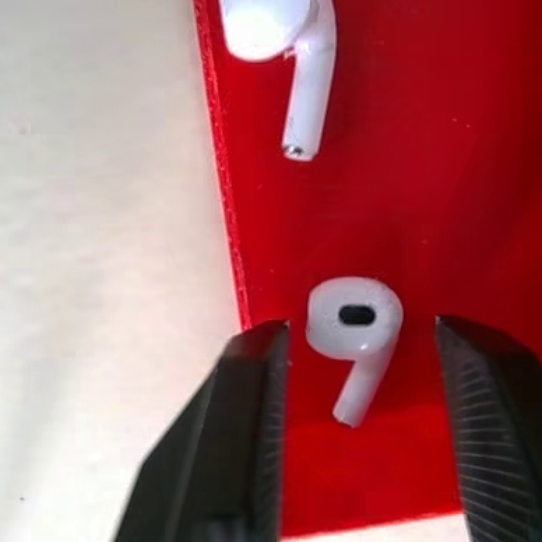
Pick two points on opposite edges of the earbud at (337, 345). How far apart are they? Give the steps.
Actual span ≈ 1.8 cm
Opposite edges: (308, 337), (388, 360)
Span in pixels = √((388 − 308)² + (360 − 337)²) = 83 px
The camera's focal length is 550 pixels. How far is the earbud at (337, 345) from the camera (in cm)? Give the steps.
Distance = focal length × actual span ÷ span in pixels = 550 × 1.8 ÷ 83 = 11.9 cm
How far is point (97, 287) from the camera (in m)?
0.128
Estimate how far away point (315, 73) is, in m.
0.103
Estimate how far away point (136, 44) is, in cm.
11.3
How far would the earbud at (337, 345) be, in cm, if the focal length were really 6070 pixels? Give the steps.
Distance = focal length × actual span ÷ span in pixels = 6070 × 1.8 ÷ 83 = 131.6 cm
